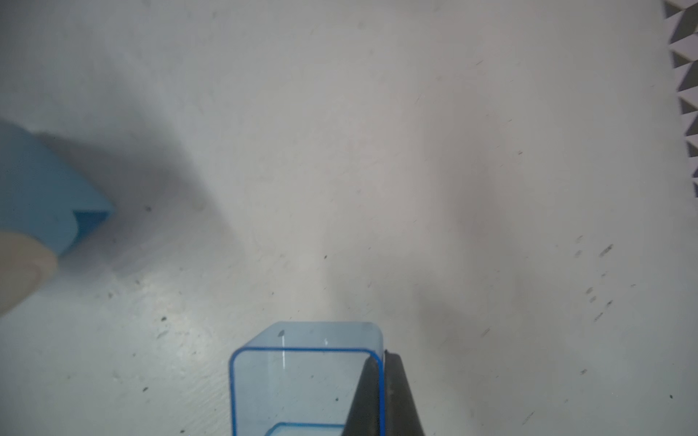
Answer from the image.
distance the point at 488,225 and the point at 457,345
Measure in mm. Roughly is fine.
Answer:
100 mm
Give me the range from the camera to the point at 95,192. Measure in mm. Roughly is fine.
Answer:
127 mm
Please report the distance between the lens and the point at 444,114. Measure in mm. Roughly is fine.
Answer:
193 mm
Camera distance of the point at 457,345 (mm)? Roughly is fine.
Answer:
208 mm
